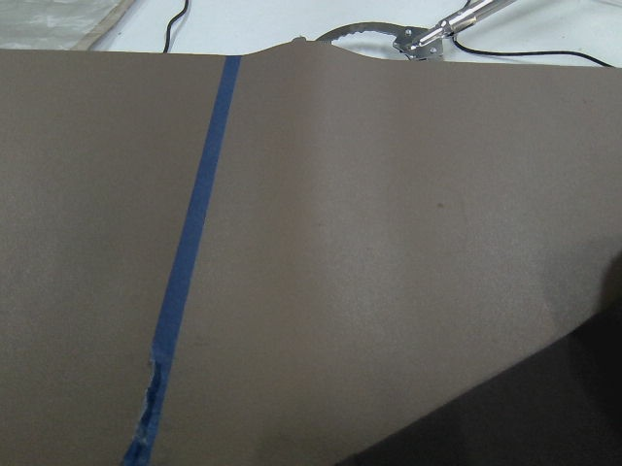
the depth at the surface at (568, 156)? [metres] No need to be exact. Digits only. 0.25
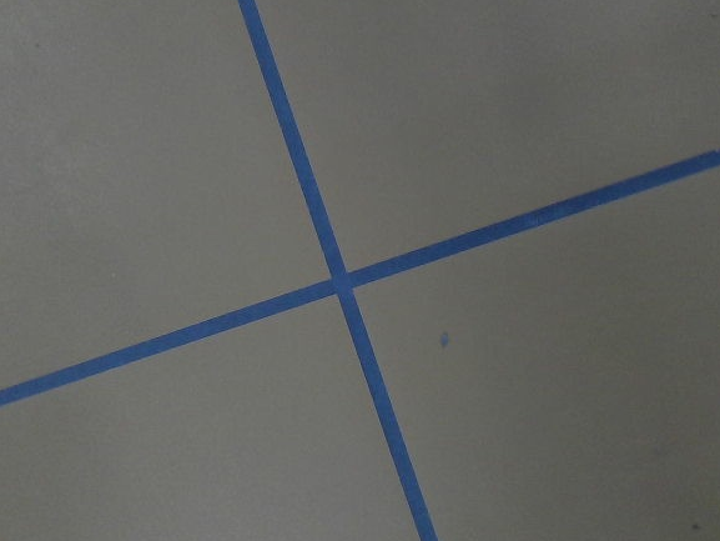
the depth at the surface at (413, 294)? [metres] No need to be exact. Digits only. 0.36
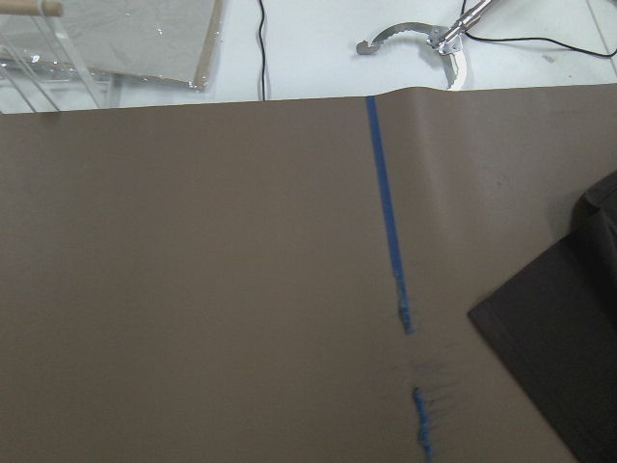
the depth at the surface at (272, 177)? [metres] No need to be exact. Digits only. 0.45
